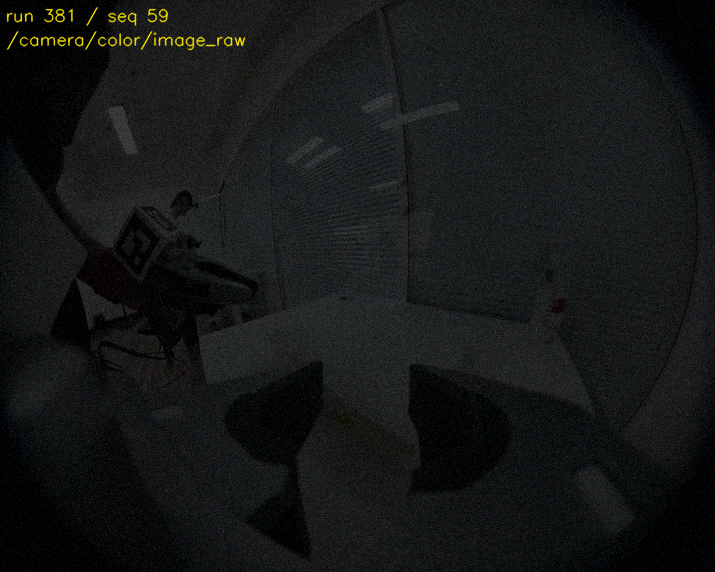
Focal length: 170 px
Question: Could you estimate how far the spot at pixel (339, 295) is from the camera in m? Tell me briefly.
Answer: I'd say 0.744 metres.

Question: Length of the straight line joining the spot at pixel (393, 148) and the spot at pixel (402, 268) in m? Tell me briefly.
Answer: Approximately 0.459 metres.

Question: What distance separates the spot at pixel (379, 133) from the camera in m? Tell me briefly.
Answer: The depth is 0.538 metres.

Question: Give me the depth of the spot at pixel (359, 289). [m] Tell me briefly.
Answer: Estimated at 0.782 metres.

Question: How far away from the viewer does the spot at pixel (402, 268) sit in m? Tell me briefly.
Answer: 0.604 metres.

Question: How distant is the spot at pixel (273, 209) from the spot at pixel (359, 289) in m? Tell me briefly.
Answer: Looks like 0.996 metres.

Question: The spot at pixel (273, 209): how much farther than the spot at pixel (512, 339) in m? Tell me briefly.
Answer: Depth difference is 0.857 metres.

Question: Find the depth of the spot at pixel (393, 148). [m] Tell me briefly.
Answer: I'd estimate 0.523 metres.

